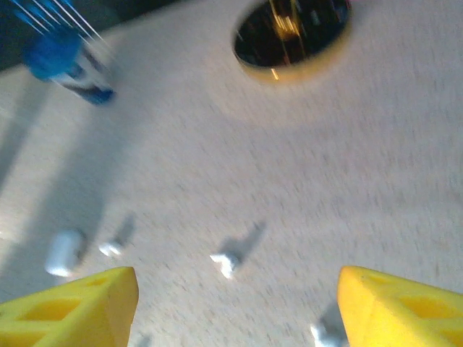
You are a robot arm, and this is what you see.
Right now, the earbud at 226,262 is 0.20 meters from the gripper tips.
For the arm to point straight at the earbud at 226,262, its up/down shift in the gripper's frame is 0.13 meters down.
